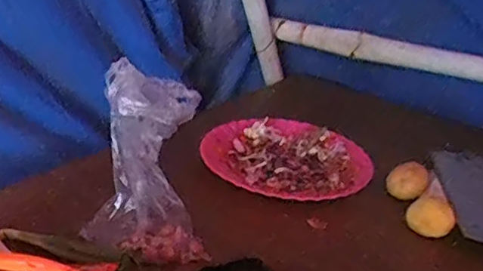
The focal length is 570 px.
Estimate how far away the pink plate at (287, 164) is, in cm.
75.8
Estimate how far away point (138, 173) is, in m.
0.50
